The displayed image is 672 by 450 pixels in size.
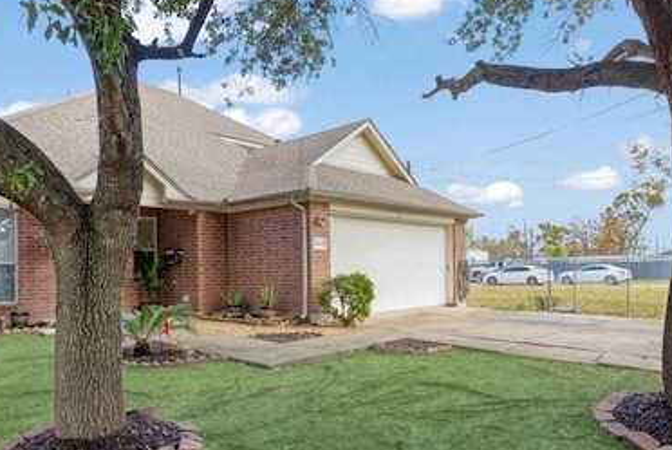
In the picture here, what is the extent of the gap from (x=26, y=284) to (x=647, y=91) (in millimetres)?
10672

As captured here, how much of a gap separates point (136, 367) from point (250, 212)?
6.39m

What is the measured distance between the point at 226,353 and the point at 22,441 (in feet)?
14.0

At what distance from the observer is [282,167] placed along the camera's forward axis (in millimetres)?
14012

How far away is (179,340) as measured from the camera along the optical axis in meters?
8.37

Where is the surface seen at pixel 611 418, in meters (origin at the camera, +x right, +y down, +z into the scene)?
(2.24, 1.58, 4.36)

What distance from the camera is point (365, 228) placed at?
13.1 meters

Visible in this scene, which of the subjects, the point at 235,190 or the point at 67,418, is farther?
the point at 235,190

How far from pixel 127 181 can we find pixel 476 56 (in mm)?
5301

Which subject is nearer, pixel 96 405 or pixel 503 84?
pixel 96 405

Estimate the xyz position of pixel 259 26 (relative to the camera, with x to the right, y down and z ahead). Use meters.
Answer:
(-0.82, -2.06, 5.99)

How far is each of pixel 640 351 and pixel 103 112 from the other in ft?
24.6

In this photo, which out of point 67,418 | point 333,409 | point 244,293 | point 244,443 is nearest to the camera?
point 67,418

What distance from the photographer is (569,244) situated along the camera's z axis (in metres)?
47.7

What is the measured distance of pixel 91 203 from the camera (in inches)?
133

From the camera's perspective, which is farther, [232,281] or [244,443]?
[232,281]

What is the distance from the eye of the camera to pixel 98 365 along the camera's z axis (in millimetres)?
3285

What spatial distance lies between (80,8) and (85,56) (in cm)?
91

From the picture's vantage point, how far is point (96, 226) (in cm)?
333

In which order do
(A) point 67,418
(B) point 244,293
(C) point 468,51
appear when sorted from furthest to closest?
(B) point 244,293, (C) point 468,51, (A) point 67,418

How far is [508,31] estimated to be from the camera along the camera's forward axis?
7212 mm

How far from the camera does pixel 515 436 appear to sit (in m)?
4.16

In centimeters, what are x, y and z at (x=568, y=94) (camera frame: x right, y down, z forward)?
(217, -119, 535)
